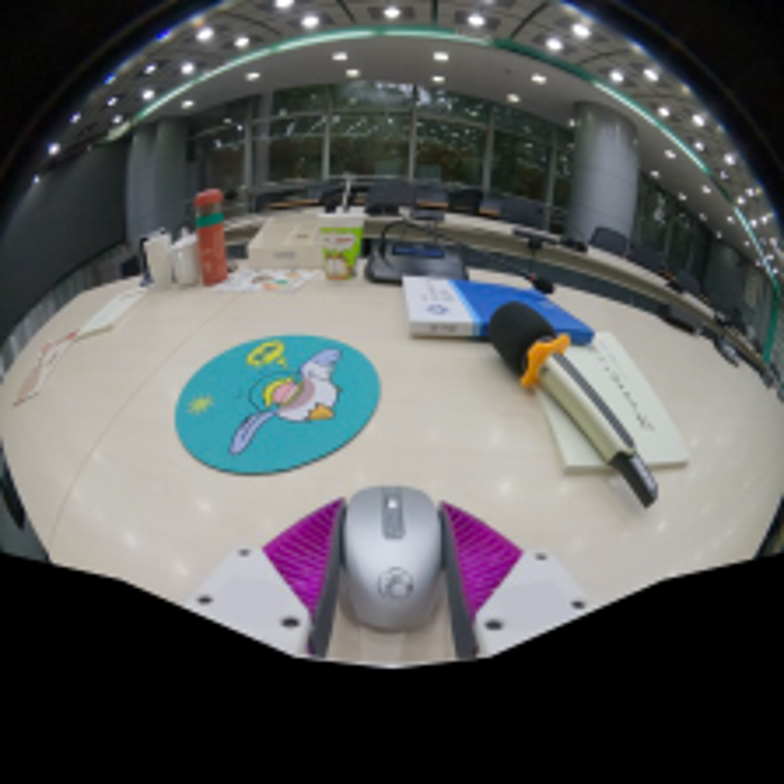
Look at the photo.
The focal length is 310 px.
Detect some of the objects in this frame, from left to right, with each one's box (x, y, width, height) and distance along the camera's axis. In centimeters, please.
- round teal mouse pad: [175, 336, 207, 136], 27.7 cm
- red bottle: [196, 189, 32, 98], 46.7 cm
- green and white cup: [318, 214, 46, 66], 48.9 cm
- blue and white book: [402, 276, 193, 70], 42.5 cm
- black chair: [413, 186, 35, 24], 377.2 cm
- black chair: [448, 189, 35, 25], 248.2 cm
- microphone with black foam: [486, 301, 172, 207], 30.8 cm
- black chair: [500, 196, 46, 35], 262.6 cm
- microphone with black foam: [522, 273, 34, 21], 50.2 cm
- cream paper notepad: [536, 332, 154, 140], 35.8 cm
- black chair: [588, 228, 42, 28], 241.3 cm

